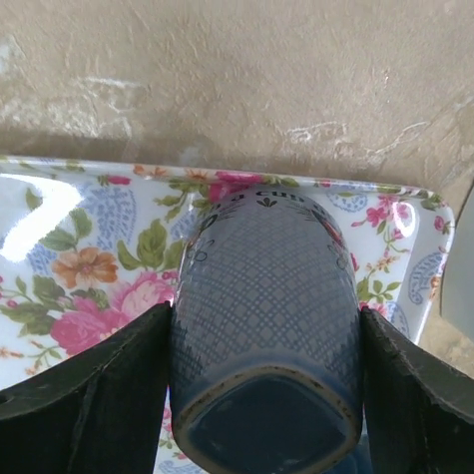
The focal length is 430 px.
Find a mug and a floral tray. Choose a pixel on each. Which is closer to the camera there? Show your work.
Mug: pixel (263, 356), depth ≈ 10.3 cm
Floral tray: pixel (20, 248), depth ≈ 16.9 cm
Compare the depths: 10.3 < 16.9
Answer: mug
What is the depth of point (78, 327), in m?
0.190
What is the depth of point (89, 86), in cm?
15.2
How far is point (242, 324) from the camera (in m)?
0.110
